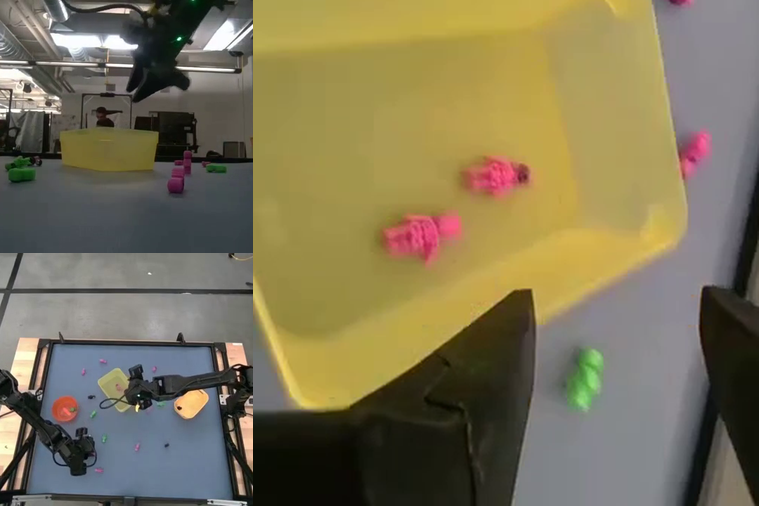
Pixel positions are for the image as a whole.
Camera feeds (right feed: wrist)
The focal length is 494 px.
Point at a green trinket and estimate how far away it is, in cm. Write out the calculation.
Position in the image: (585, 378)
Endpoints: (574, 409), (598, 351)
Size in the image = sqrt((598 - 574)^2 + (409 - 351)^2) = 63 px
Actual size: about 3.5 cm
Depth = focal length * actual size / size in the image = 494 * 3.5 / 63 = 27.4 cm
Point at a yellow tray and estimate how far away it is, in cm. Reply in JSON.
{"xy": [310, 128], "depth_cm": 18.9}
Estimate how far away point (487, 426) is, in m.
0.067
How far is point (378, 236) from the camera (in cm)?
20.9
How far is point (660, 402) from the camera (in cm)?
35.1
